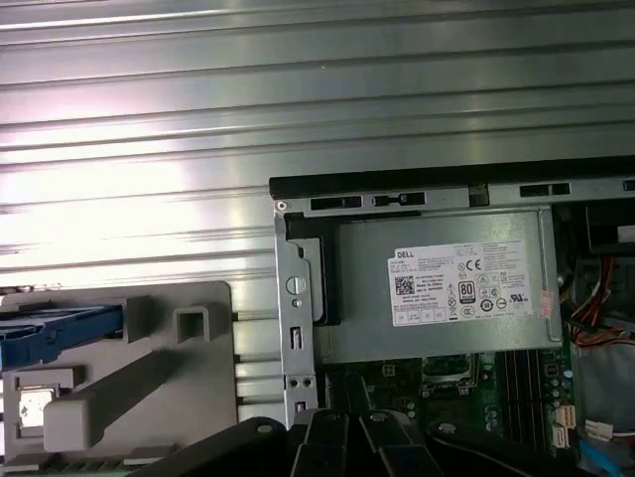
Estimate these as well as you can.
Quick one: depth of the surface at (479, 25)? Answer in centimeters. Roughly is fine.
38 cm.
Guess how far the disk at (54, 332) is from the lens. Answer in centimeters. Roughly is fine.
25 cm.
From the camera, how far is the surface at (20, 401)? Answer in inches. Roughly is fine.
14 in.
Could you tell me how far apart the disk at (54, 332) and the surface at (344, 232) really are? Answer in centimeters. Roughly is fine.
19 cm.
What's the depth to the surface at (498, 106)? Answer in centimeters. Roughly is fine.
38 cm.
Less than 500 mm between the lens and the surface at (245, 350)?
Yes.
